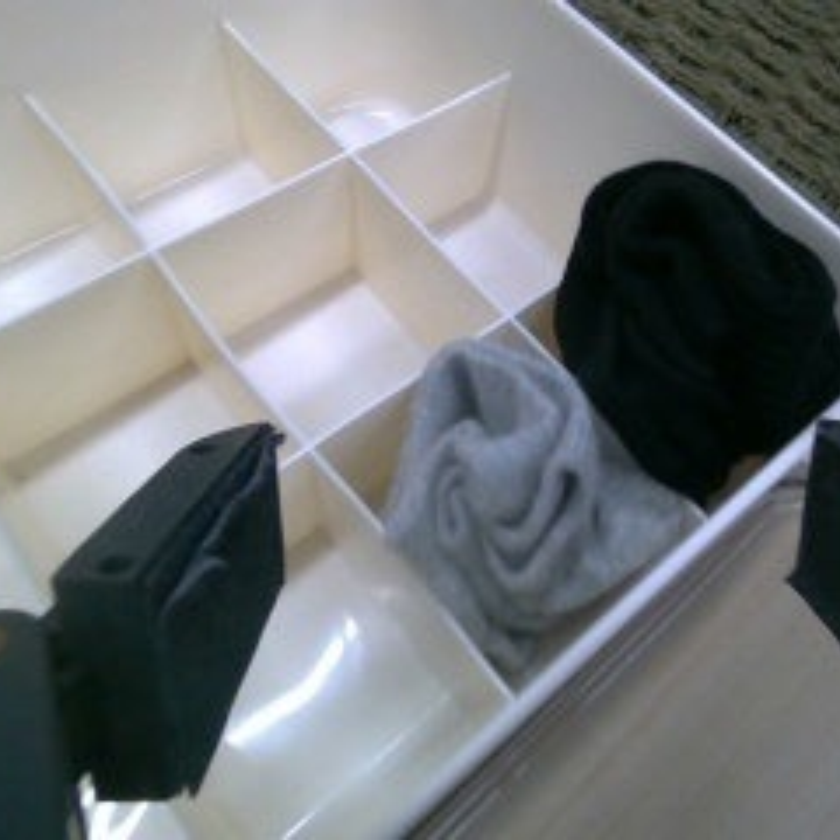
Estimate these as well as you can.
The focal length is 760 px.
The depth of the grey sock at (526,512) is 138 mm.
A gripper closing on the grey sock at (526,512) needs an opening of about 57 mm.
